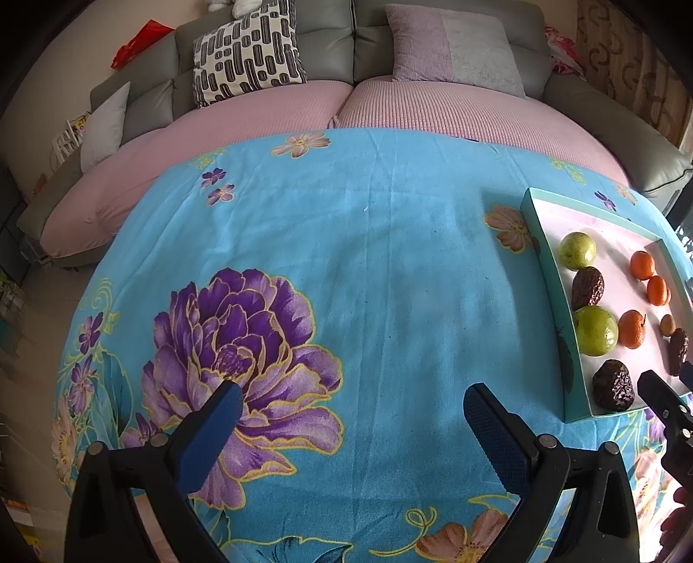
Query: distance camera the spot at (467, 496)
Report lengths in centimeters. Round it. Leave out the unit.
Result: 12
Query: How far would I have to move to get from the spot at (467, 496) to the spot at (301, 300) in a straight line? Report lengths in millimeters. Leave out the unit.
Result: 178
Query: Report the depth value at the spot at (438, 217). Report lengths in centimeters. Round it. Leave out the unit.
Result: 24
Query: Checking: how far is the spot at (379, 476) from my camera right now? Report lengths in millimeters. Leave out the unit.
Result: 132
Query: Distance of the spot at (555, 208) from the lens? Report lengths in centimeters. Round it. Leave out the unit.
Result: 22
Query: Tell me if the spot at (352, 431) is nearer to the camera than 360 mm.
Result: yes
